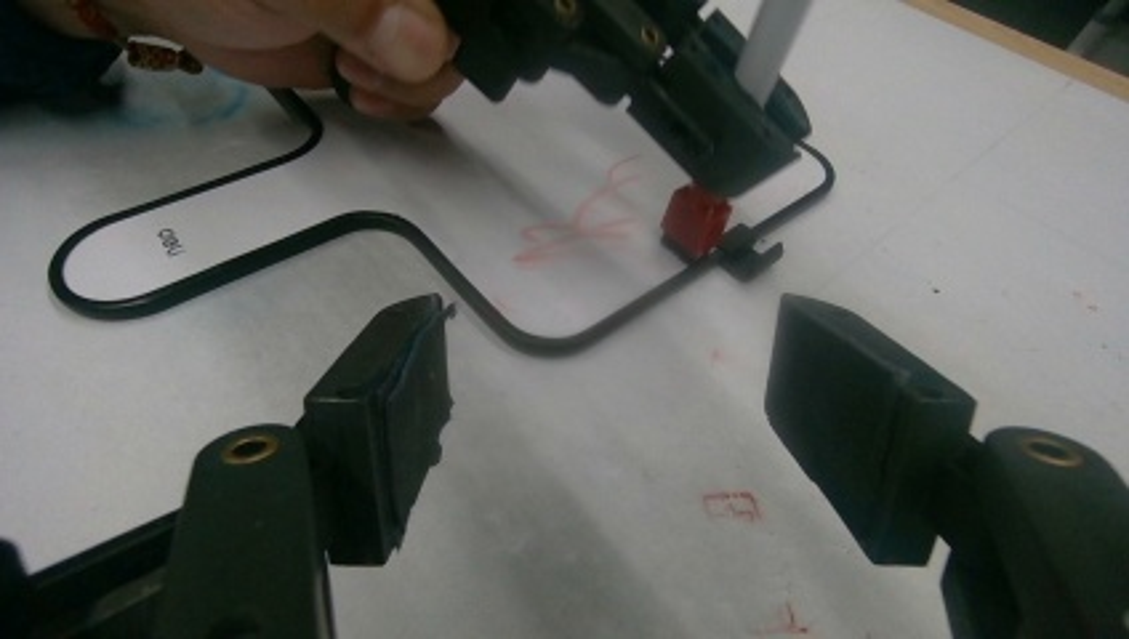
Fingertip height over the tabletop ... 4.6 cm.
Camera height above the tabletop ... 13.7 cm.
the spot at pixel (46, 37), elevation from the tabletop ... 2.8 cm.
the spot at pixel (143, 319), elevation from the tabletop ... 0.0 cm.
